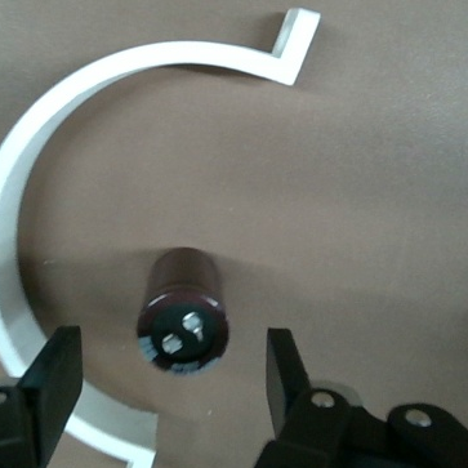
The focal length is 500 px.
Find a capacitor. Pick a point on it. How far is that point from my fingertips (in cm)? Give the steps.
Where the fingertips would meet: at (172, 369), depth ≈ 16.4 cm
Capacitor: at (185, 312), depth ≈ 15.3 cm
Forward = object depth - fingertip depth = 15.3 - 16.4 = -1.1 cm
Right of the fingertips ≈ 0.5 cm
Down from the fingertips ≈ -2.2 cm
Total distance = sqrt(forward^2 + right^2 + down^2) = sqrt((-1.1)^2 + 0.5^2 + (-2.2)^2) = 2.5 cm
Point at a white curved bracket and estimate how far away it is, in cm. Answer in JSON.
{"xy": [8, 254], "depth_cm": 18.3}
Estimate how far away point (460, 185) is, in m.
0.195
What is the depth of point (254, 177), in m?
0.194
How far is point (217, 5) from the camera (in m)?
0.184
